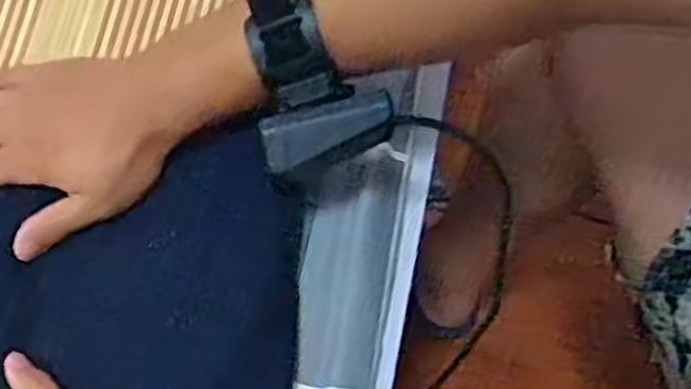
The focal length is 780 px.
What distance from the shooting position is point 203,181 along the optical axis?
0.458 meters

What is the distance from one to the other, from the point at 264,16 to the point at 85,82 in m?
0.111

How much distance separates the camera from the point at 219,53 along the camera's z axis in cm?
42.1

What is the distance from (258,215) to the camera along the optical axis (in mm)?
473

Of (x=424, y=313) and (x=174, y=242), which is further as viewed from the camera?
(x=424, y=313)

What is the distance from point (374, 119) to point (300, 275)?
113 mm

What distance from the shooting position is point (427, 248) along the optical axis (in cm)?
88.7

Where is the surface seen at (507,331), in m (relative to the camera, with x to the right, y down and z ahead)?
(0.177, 0.159, 0.955)

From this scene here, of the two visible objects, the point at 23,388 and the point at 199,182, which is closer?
the point at 23,388

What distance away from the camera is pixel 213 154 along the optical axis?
0.456m

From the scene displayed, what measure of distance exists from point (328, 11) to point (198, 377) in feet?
0.720

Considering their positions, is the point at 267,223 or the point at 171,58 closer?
the point at 171,58

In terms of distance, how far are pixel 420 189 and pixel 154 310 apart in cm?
19.4

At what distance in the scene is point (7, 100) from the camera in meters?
0.436

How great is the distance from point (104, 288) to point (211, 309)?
65 mm

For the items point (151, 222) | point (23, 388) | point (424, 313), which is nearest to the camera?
point (23, 388)

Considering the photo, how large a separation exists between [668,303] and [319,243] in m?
0.242

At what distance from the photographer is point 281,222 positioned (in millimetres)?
478

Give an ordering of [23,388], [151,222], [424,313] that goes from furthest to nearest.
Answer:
[424,313]
[151,222]
[23,388]

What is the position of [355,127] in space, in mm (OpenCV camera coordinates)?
(2, -34, 422)

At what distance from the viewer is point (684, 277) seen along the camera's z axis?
559 millimetres

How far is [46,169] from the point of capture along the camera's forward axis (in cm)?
42.5

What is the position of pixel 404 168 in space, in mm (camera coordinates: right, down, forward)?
(34, -16, 532)
